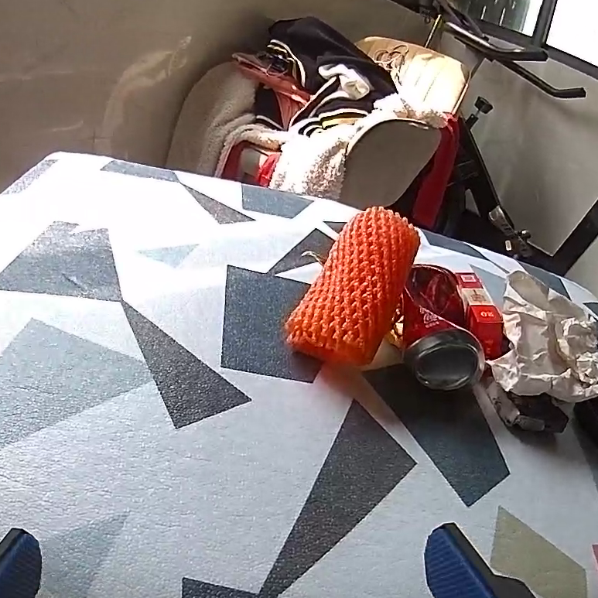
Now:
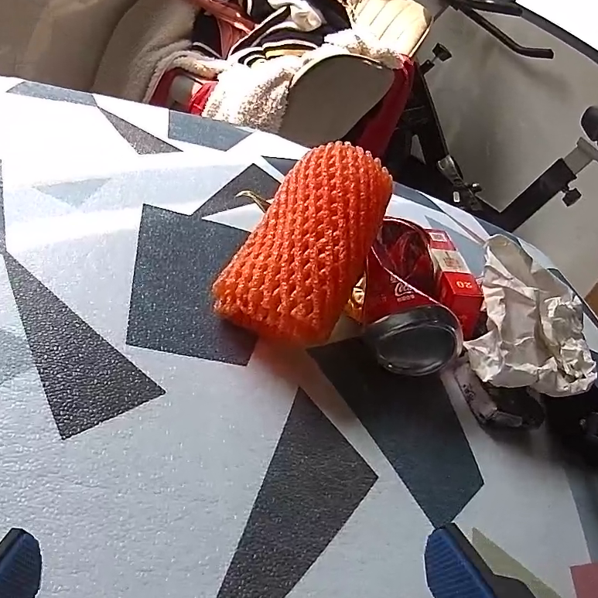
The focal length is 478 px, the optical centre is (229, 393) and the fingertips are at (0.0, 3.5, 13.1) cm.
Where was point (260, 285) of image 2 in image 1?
[319, 320]
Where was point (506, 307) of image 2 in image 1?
[522, 329]
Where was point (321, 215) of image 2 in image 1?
[363, 265]
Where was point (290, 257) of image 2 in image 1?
[341, 298]
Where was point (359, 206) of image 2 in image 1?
[391, 256]
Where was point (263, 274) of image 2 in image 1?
[321, 312]
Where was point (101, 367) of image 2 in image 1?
[203, 382]
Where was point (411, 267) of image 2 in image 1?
[444, 303]
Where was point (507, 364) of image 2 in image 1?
[524, 374]
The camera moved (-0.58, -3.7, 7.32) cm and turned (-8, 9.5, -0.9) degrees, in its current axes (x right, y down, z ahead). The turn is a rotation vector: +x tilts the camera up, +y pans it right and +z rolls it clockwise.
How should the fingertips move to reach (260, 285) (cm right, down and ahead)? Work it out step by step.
In image 1: (319, 320)
Lens distortion: small
Corrected for the turn = (319, 320) rotated by (8, -9.5, 0.9) degrees = (242, 252)
Disparity in y = 252 - 285 = -33 px
Pixels from centre = 252 - 393 = -141 px
Depth = (focal length * move down - pixels from centre * move ahead) / disparity = (478 * (-3.7) - (-141) * 7.32) / (-33) = (-1768.6 - (-1032.12)) / (-33) = -736.48 / (-33) = 22.3 cm
Right of the camera = (x - centre x) * depth / focal length = (260 - 229) * 22.3 / 478 = 1.4 cm
Down from the camera = (y - centre y) * depth / focal length = (285 - 393) * 22.3 / 478 = -5.0 cm
From the fingertips = (right, down, depth) - fingertips = (1.4, -5.0, 22.3) - (0.0, 3.5, 13.1) = (1.4, -8.5, 9.2) cm
Between the fingers? no
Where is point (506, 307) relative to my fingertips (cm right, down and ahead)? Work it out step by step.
In image 1: (522, 329)
Lens distortion: too large to triangulate
Depth by eye ≈ 27.0 cm
Right of the camera ≈ 18.0 cm
Down from the camera ≈ -5.6 cm
From the fingertips = (right, down, depth) - fingertips = (18.0, -5.6, 27.0) - (0.0, 3.5, 13.1) = (18.0, -9.1, 13.9) cm
Between the fingers? no
